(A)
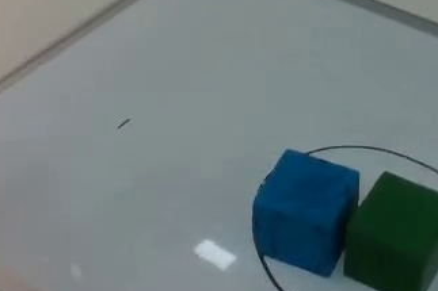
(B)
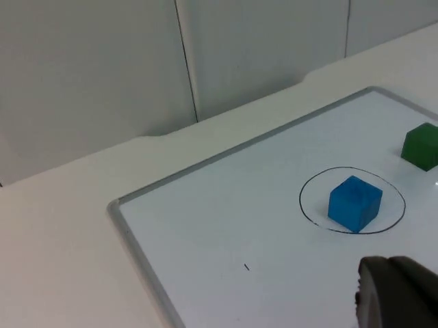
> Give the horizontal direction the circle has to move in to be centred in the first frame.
left
